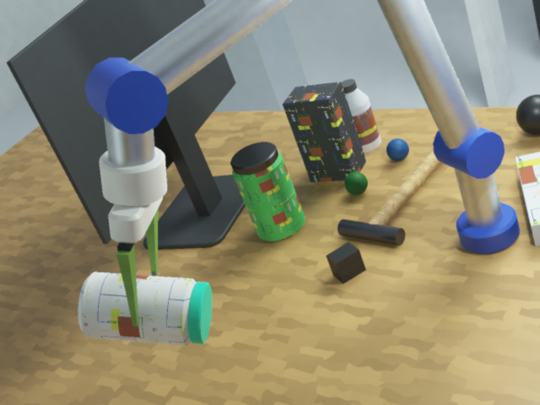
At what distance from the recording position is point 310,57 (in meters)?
4.08

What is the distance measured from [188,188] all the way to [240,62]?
1.90m

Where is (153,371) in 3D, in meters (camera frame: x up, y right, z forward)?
(-0.246, -0.170, 1.232)

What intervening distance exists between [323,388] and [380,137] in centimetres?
61.5

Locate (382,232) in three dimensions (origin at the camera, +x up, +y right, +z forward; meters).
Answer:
(-0.045, 0.171, 1.288)

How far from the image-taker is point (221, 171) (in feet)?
5.53

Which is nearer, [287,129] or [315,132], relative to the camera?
[315,132]

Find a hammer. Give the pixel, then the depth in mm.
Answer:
[390,209], 1336 mm

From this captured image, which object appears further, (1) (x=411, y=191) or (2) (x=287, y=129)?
(2) (x=287, y=129)

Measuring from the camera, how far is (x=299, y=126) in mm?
1465

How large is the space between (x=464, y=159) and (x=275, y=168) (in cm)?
33.6

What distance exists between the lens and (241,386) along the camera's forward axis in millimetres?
1142

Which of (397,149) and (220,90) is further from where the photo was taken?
(220,90)

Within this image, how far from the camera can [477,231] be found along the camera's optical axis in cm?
119.4

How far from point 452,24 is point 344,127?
2.58m

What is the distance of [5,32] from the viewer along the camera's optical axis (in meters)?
4.91

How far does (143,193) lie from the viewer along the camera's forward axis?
2.932ft

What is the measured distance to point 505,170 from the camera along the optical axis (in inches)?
53.47
